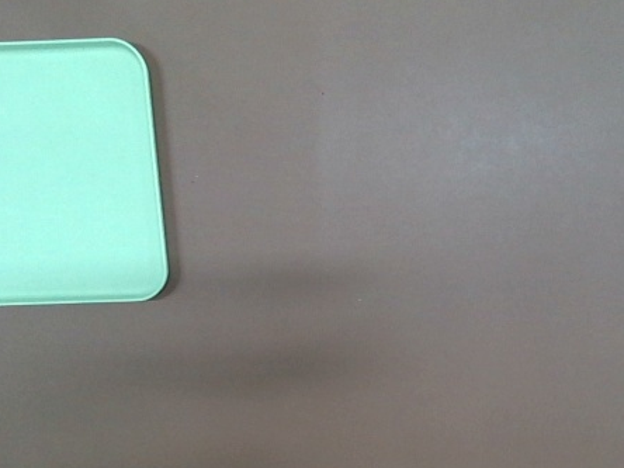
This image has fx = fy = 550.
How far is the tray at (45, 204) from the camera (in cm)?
56.7
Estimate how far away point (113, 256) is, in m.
0.58
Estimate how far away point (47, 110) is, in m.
0.55
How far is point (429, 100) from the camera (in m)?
0.55
